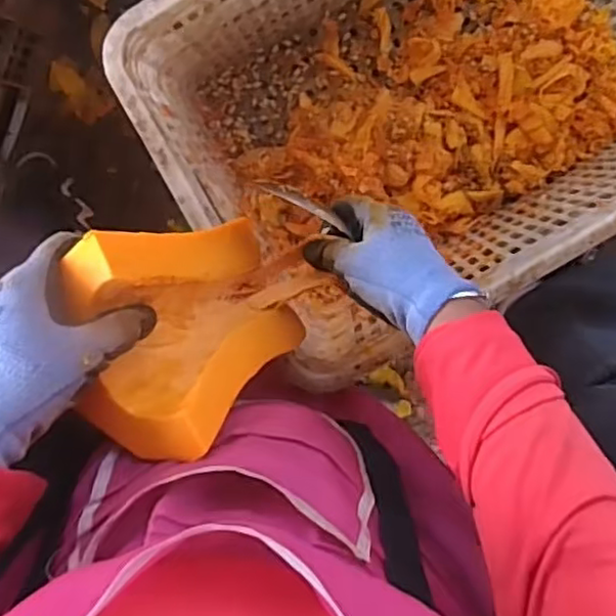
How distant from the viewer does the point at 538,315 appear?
66.4cm

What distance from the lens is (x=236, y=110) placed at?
79.1cm

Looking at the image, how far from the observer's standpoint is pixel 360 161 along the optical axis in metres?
0.738

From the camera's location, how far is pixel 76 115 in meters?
0.800

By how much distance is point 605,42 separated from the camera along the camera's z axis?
2.424 feet

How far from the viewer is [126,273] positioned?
16.40 inches

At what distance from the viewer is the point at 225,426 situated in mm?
444

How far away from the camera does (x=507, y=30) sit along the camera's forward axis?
0.745 metres

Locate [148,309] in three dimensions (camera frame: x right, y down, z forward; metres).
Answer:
(-0.104, -0.005, 0.453)

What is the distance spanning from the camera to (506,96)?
742mm

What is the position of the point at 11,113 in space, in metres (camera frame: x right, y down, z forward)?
(-0.351, -0.241, 0.777)

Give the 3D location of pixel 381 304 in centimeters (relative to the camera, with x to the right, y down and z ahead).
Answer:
(5.3, -0.9, 47.0)
